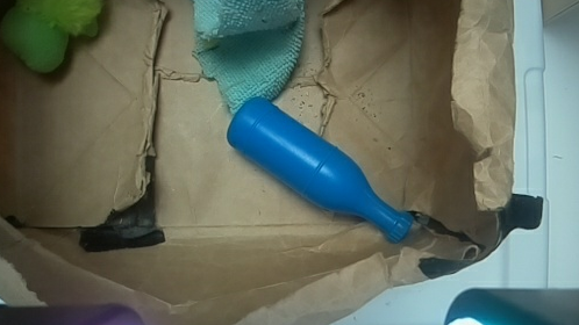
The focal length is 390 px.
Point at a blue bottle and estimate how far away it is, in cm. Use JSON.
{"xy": [302, 159], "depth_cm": 20.7}
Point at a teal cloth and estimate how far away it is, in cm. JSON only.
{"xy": [248, 22], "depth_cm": 18.2}
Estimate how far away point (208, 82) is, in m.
0.241
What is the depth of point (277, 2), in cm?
17.7
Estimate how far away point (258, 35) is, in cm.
21.7
